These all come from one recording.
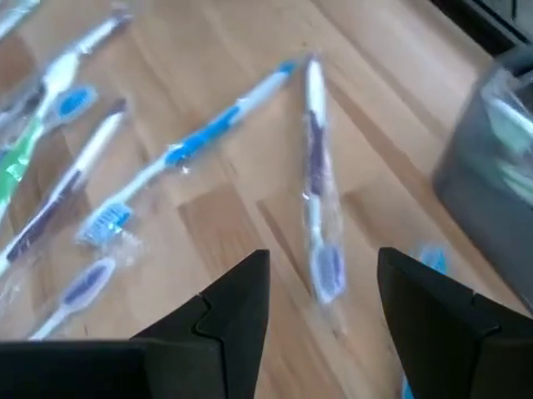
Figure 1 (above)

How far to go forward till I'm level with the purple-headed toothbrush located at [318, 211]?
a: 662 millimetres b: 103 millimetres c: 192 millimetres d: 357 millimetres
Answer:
b
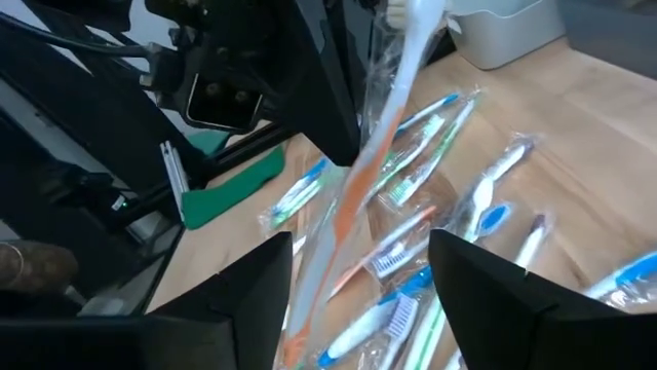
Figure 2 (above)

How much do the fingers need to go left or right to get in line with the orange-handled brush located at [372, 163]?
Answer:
right 2 millimetres
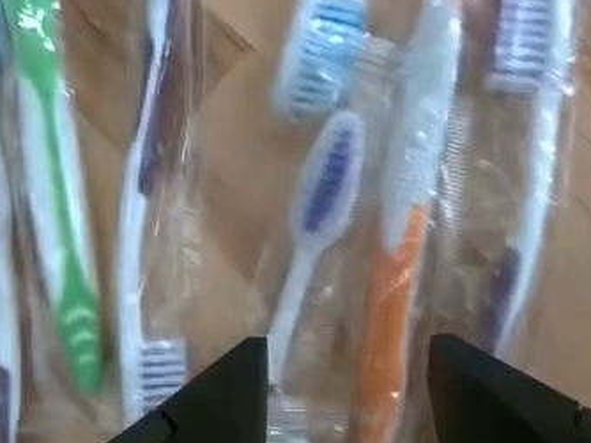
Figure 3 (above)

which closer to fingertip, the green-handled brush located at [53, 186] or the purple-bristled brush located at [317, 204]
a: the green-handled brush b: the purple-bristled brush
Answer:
b
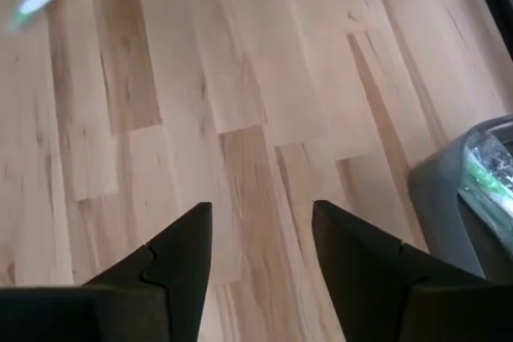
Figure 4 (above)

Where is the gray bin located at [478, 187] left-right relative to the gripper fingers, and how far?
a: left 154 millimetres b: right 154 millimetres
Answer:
b
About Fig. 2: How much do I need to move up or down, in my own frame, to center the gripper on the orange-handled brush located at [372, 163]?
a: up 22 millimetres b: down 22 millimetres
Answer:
a
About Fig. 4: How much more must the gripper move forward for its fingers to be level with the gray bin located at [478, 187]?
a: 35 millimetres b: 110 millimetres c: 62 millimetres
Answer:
b
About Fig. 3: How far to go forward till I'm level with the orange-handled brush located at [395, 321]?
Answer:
20 millimetres
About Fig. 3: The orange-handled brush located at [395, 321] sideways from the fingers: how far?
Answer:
right 10 millimetres
